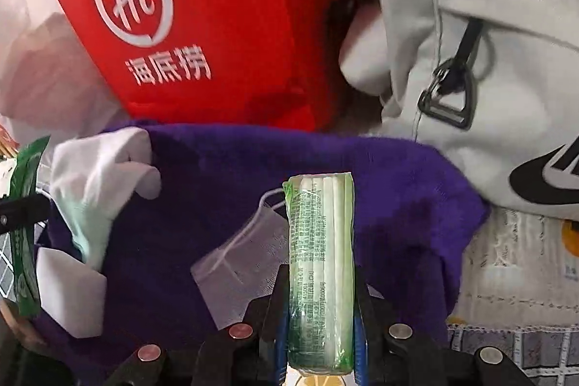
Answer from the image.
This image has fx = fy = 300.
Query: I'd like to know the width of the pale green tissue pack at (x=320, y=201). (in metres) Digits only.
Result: 0.021
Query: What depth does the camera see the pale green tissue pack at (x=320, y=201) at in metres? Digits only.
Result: 0.108
